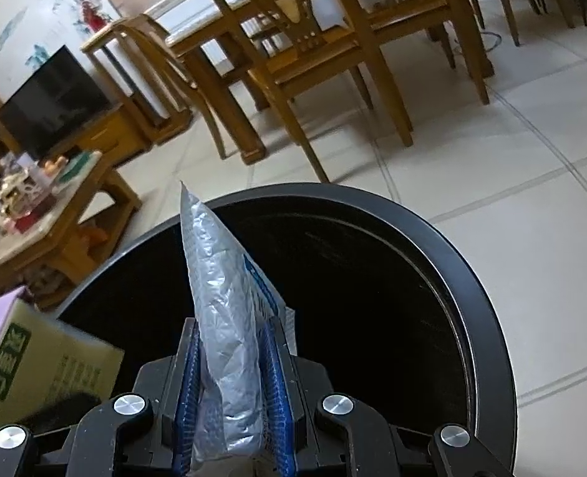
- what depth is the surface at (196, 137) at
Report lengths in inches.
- 110.2in.
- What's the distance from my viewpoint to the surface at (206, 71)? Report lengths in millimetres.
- 1715mm.
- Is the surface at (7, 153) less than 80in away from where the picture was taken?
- No.
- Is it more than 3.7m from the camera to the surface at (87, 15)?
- No.
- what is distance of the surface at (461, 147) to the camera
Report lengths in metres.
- 1.372m.
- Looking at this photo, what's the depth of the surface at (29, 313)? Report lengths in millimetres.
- 131mm.
